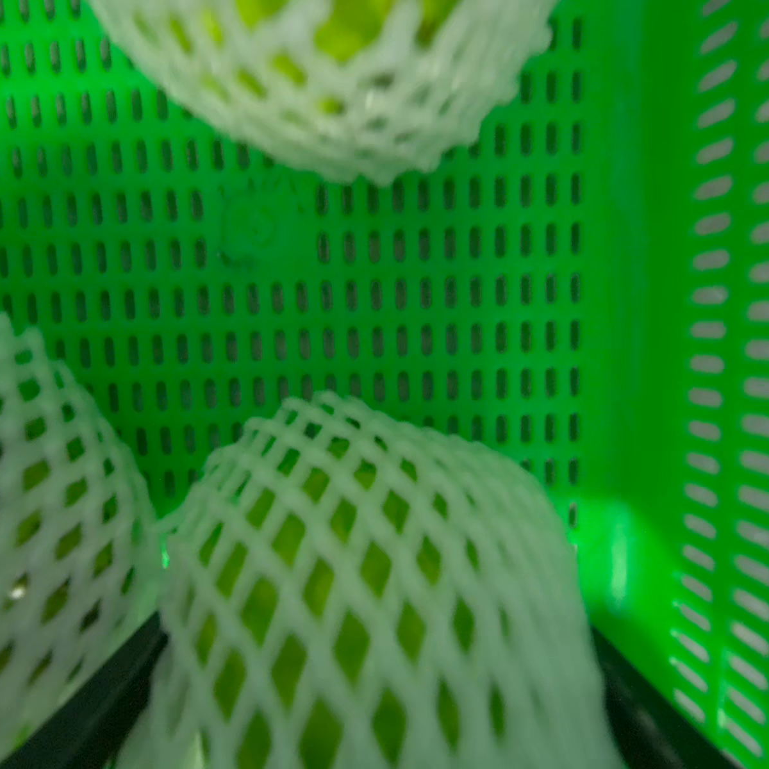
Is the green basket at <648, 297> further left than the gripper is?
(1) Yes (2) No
2
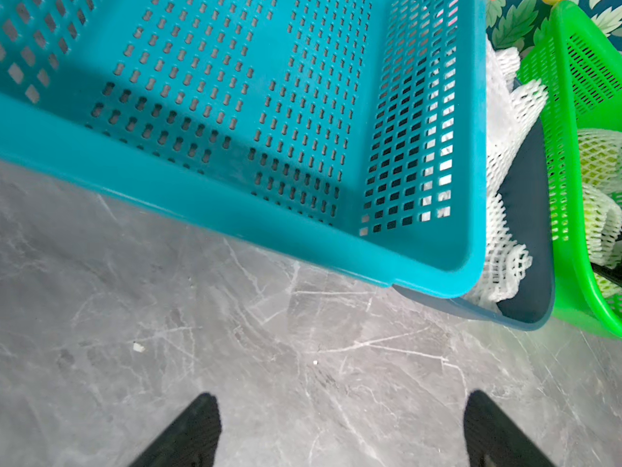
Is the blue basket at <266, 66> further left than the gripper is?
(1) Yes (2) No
1
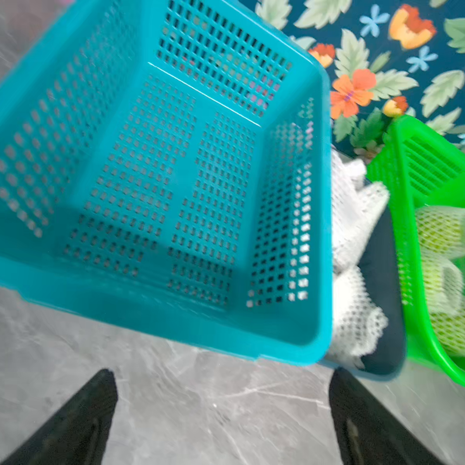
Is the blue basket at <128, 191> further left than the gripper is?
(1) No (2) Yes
2
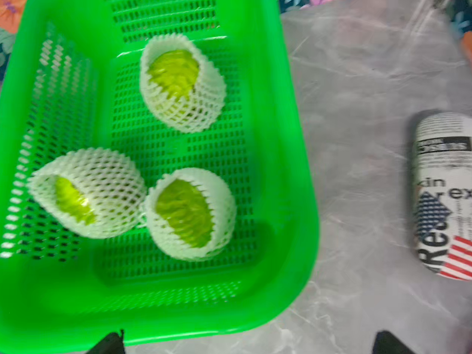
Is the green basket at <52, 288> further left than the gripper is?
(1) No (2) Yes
2
